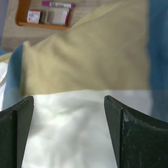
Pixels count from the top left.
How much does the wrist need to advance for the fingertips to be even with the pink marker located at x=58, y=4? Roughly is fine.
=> ~38 centimetres
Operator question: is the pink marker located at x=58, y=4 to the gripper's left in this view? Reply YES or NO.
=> YES
